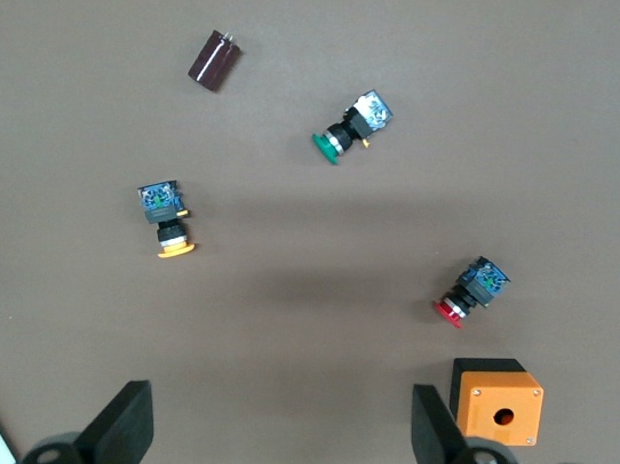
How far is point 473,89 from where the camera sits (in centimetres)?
45.5

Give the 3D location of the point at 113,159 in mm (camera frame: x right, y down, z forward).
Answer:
(-212, -78, 478)

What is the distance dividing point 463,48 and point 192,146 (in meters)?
0.299

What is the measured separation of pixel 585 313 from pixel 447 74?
0.316 meters

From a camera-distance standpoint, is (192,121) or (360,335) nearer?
(192,121)

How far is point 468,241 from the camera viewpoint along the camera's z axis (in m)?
0.489

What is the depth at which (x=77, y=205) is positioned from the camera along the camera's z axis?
0.490 metres

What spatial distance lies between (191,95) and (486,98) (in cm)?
30.7

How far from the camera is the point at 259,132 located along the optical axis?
1.539 feet

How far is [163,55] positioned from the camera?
0.454 metres

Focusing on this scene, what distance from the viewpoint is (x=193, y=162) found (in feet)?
1.567

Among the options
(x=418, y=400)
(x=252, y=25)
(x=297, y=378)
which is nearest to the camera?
(x=418, y=400)

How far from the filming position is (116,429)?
122mm

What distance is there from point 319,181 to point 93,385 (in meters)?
0.370

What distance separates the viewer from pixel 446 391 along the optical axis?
0.529 m

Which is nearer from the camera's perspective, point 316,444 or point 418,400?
point 418,400

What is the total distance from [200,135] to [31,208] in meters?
0.209

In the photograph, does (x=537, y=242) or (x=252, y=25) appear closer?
(x=252, y=25)

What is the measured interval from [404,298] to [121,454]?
0.411m

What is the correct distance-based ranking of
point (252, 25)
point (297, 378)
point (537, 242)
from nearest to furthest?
1. point (252, 25)
2. point (537, 242)
3. point (297, 378)

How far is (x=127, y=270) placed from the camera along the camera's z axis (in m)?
0.505

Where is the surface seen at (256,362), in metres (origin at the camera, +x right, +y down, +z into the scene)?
(-0.063, 0.156, 0.526)

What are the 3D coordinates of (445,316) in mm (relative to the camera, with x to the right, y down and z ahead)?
(149, 92, 484)
